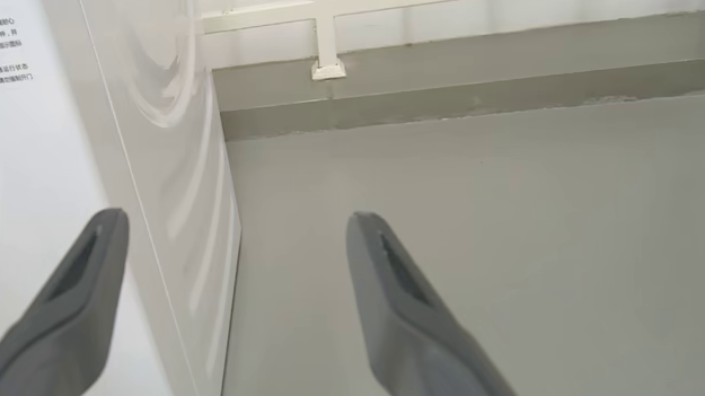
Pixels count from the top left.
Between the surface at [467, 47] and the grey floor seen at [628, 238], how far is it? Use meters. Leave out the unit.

0.55

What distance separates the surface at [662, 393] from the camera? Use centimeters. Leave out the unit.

63

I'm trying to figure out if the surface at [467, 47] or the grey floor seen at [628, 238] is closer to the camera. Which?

grey floor seen at [628, 238]

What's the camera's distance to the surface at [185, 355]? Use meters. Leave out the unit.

0.48

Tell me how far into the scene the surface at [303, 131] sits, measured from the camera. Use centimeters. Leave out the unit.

112

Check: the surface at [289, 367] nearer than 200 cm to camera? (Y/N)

Y

